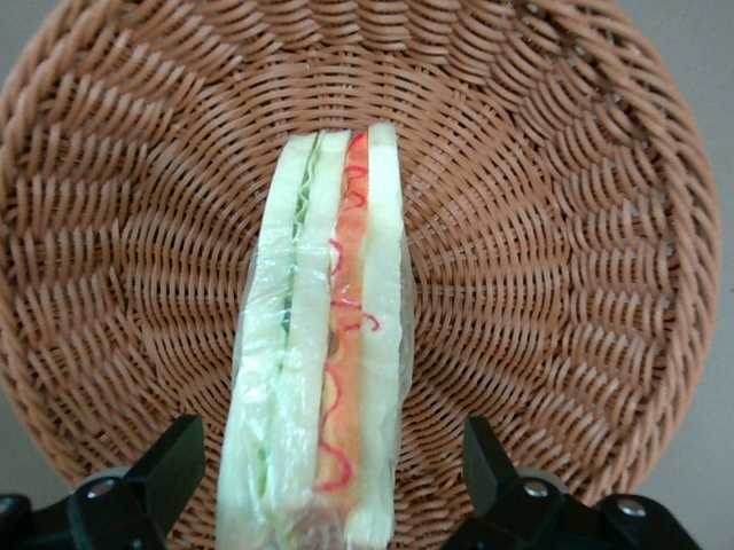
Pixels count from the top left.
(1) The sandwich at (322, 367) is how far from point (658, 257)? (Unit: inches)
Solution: They're about 5in apart.
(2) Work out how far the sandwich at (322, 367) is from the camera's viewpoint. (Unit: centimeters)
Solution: That's 13cm.
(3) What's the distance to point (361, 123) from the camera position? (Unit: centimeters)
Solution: Depth: 20cm.
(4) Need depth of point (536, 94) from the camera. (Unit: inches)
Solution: 7in from the camera.
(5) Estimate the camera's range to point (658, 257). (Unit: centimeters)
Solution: Estimated at 17cm.
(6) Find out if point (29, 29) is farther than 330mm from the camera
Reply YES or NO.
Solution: NO
